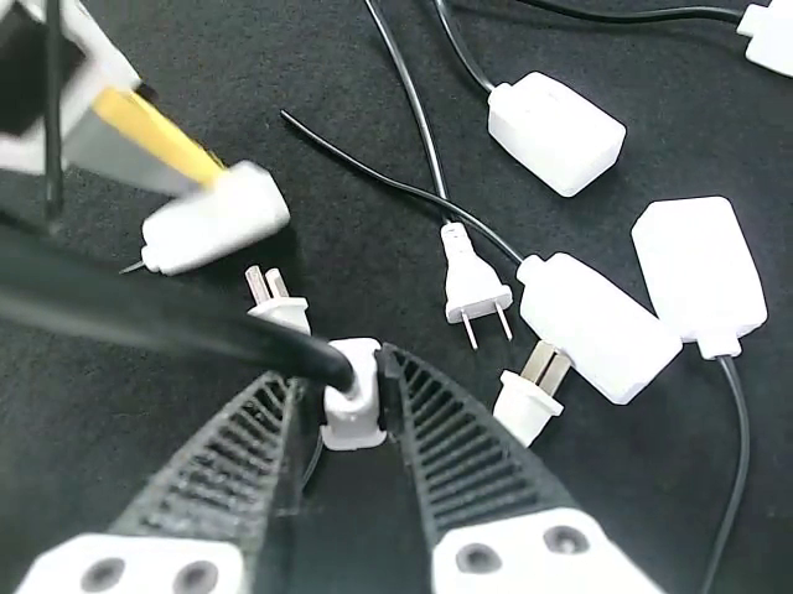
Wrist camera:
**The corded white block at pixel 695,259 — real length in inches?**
2.2

